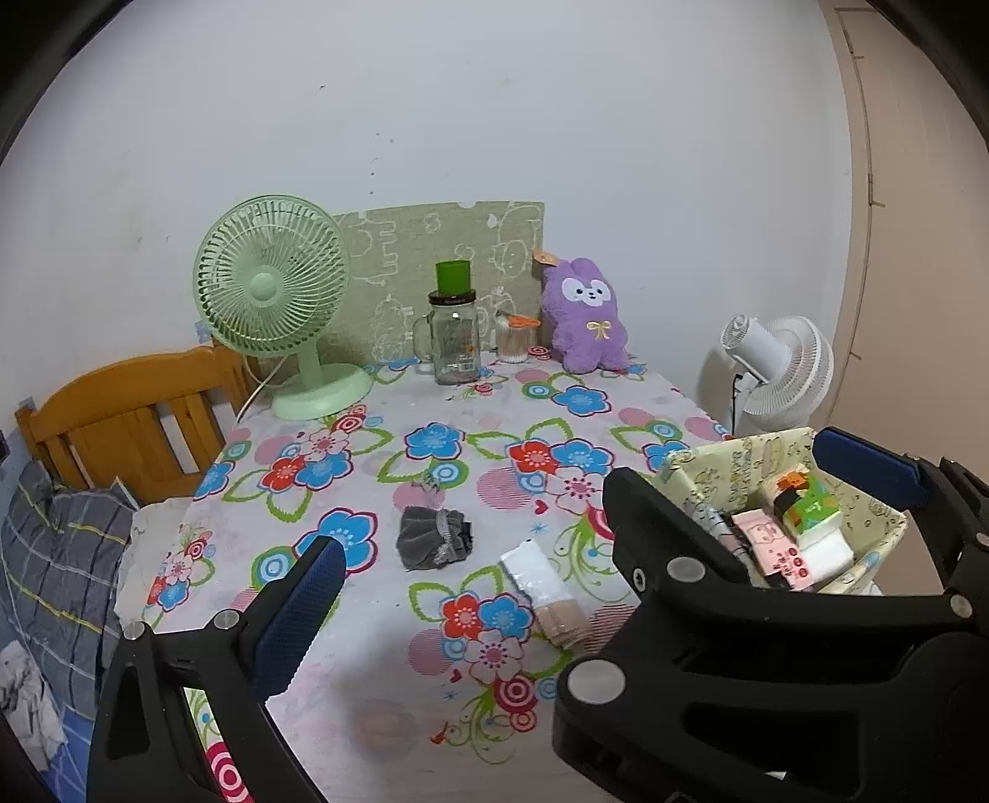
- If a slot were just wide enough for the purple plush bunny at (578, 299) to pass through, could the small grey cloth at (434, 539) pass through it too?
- yes
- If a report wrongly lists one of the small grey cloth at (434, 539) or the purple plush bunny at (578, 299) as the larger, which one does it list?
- the small grey cloth
